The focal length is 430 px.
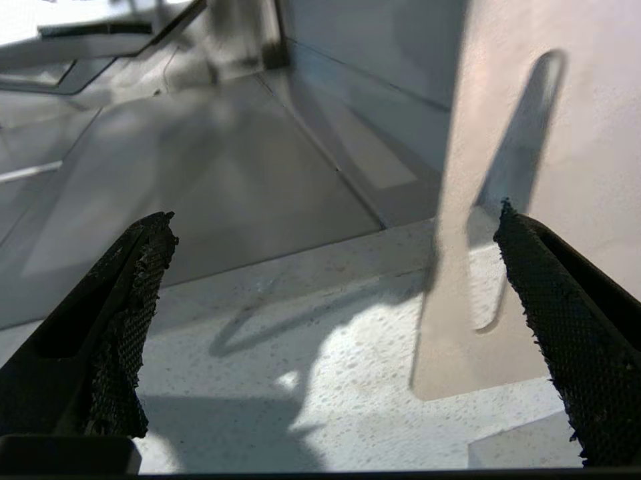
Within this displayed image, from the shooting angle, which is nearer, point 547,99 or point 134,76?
point 547,99

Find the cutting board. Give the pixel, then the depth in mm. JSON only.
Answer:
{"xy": [601, 133], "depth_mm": 206}

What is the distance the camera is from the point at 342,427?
265 mm

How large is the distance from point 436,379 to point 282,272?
119 millimetres

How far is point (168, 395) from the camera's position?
0.720 feet

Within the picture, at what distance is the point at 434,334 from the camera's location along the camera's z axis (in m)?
0.25

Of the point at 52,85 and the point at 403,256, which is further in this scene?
the point at 52,85

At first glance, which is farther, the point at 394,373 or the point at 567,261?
the point at 394,373

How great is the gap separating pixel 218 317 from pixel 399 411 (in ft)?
0.46

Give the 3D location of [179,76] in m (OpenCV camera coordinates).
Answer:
(-0.282, -0.325, 0.834)

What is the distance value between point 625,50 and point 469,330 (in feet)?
0.50

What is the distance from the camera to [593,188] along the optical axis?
0.728 ft

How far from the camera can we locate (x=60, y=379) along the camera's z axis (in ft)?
0.22

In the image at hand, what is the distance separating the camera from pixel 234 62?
0.83 meters

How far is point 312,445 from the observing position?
0.27 metres

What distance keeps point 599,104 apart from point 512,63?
0.172 ft

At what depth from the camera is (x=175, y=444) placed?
236 mm

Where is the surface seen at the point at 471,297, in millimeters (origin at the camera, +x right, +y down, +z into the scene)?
(82, 32, 239)
